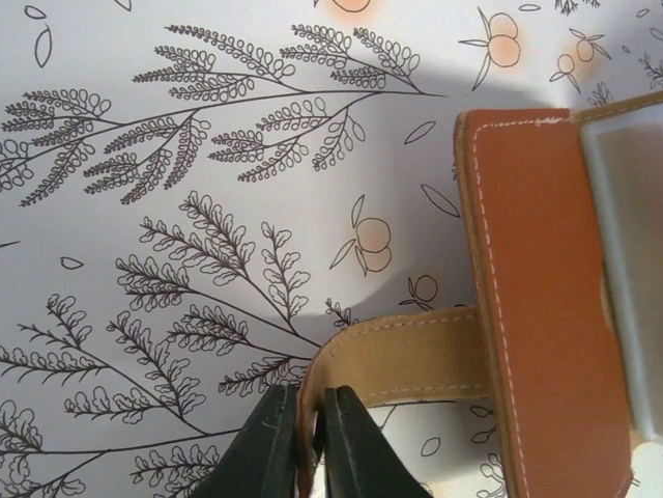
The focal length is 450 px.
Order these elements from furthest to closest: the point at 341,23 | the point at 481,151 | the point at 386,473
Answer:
the point at 341,23, the point at 481,151, the point at 386,473

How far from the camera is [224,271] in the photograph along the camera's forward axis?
0.099 m

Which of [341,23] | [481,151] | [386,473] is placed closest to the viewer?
[386,473]

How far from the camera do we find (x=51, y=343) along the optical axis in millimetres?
87

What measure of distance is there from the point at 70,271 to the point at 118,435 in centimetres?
3.6

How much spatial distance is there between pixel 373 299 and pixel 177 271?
0.048m

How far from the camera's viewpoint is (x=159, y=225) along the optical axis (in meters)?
0.094

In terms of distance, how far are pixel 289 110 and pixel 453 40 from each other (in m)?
0.051

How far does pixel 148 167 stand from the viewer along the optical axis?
9.3 cm

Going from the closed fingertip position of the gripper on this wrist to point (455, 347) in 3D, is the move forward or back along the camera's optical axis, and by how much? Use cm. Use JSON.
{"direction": "forward", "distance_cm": 1.9}

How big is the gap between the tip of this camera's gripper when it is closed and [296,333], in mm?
18

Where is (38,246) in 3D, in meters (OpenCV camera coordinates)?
(-0.059, -0.001, 0.086)

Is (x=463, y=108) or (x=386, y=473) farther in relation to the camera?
(x=463, y=108)

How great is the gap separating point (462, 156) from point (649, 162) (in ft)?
0.180

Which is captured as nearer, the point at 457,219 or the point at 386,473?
the point at 386,473

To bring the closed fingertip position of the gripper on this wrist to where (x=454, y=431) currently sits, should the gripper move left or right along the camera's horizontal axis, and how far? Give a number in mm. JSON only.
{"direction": "right", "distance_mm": 37}

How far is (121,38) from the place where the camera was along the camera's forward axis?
91mm

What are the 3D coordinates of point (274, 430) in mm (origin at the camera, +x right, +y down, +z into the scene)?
(-10, 30, 75)

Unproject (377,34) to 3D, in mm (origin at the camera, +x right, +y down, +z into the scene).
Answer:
(11, -54, 113)

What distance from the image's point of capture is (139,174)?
93 millimetres

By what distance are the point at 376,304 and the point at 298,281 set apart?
0.021 metres

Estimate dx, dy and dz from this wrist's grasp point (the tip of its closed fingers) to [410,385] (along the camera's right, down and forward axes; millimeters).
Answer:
(24, 0, 18)

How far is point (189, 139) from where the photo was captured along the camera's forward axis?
9.7 cm

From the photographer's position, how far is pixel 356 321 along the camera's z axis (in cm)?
11.1

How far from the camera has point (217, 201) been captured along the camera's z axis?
3.89 inches

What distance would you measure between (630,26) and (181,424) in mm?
173
